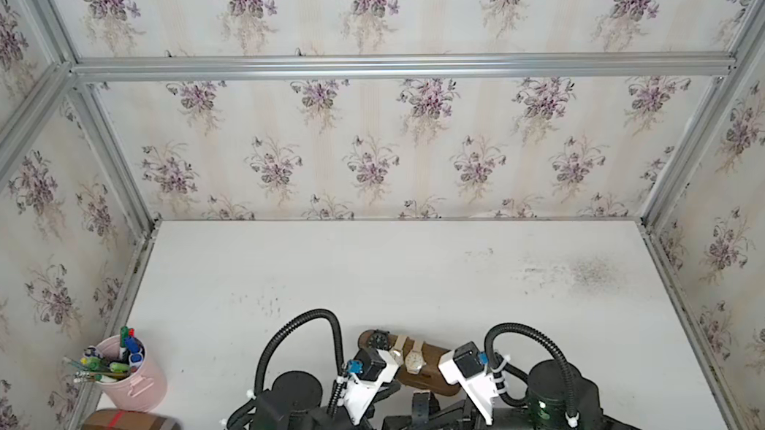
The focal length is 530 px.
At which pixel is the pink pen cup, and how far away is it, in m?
(120, 364), 0.841 m
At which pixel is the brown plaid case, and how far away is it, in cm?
(126, 429), 86.6 cm
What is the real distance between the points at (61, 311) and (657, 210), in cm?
124.4
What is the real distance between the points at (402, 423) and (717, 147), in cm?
84.9
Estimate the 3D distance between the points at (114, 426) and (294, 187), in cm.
59.3
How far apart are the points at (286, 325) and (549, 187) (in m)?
0.856
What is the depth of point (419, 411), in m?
0.668
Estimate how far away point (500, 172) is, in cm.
117.5
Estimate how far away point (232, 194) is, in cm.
119.2
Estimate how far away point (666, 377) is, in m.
0.979
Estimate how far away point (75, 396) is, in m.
0.985
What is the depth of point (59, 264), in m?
0.949
